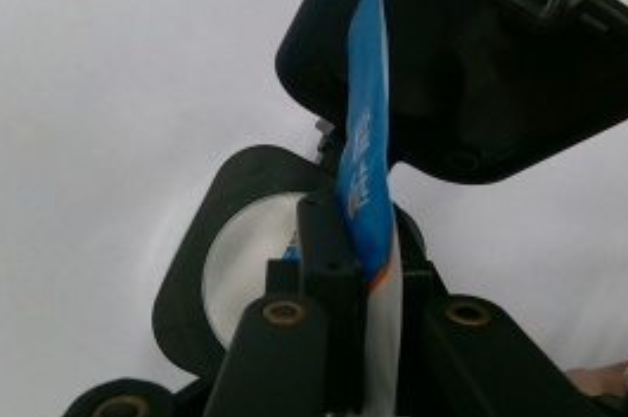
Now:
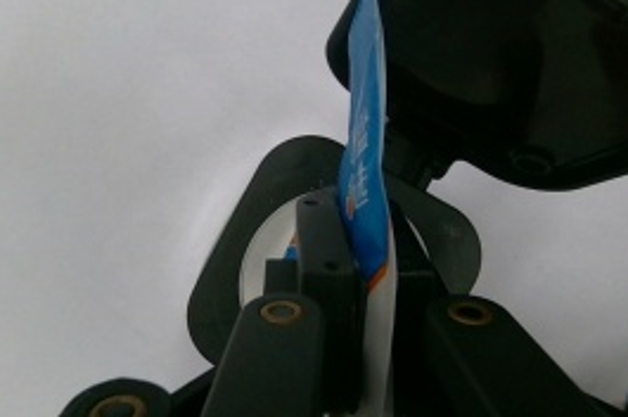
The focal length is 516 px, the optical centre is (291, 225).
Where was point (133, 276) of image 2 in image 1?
[90, 301]
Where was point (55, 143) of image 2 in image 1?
[7, 172]
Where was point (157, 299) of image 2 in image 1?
[115, 324]
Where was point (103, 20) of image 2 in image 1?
[54, 53]
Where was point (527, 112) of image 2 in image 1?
[453, 109]
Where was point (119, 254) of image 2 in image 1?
[75, 280]
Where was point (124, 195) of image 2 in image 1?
[79, 221]
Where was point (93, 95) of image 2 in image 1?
[45, 125]
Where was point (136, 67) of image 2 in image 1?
[88, 97]
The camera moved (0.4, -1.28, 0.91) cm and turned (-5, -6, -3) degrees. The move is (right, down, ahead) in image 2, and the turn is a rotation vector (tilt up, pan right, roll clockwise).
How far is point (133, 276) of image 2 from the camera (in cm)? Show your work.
In image 1: (90, 301)
Lens distortion: small
Corrected for the turn = (90, 301) rotated by (5, 6, 3) degrees = (149, 245)
Shift in y = 245 - 276 = -31 px
Pixels from centre = 245 - 225 = 20 px
Depth = (focal length · move down - pixels from centre · move ahead) / shift = (516 · (-1.28) - 20 · 0.91) / (-31) = (-660.48 - 18.2) / (-31) = -678.68 / (-31) = 21.9 cm
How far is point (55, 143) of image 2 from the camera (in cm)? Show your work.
In image 1: (7, 172)
Lens distortion: small
Corrected for the turn = (7, 172) rotated by (5, 6, 3) degrees = (75, 117)
Shift in y = 117 - 143 = -26 px
Pixels from centre = 117 - 225 = -108 px
Depth = (focal length · move down - pixels from centre · move ahead) / shift = (516 · (-1.28) - (-108) · 0.91) / (-26) = (-660.48 - (-98.28)) / (-26) = -562.2 / (-26) = 21.6 cm
